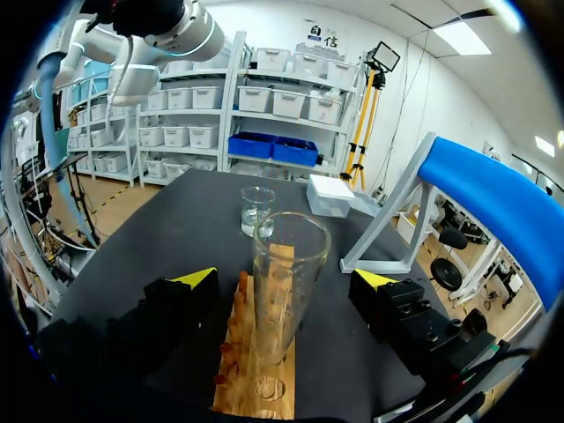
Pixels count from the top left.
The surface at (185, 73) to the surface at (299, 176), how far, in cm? 176.5
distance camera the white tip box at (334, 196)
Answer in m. 0.453
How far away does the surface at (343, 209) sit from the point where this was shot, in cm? 47.5
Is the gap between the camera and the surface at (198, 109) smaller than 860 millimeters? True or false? false
